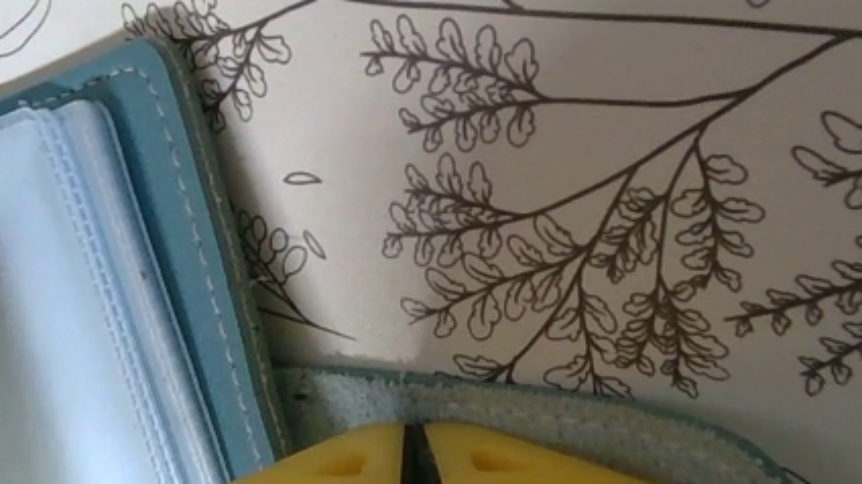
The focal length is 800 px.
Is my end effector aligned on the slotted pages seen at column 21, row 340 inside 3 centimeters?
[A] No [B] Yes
A
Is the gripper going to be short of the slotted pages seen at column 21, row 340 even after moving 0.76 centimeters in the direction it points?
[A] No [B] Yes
B
